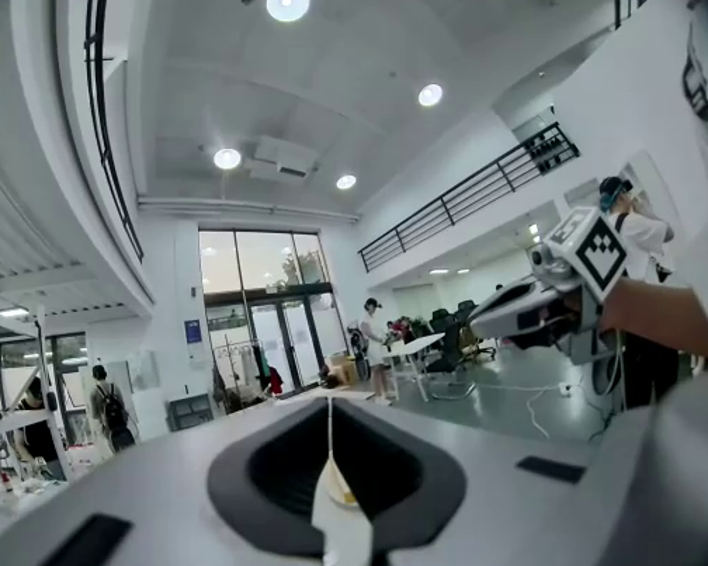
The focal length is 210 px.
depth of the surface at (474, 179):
4316 mm.
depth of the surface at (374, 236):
6628 mm.
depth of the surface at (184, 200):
3502 mm.
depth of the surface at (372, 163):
5773 mm.
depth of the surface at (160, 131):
2640 mm.
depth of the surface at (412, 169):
5569 mm.
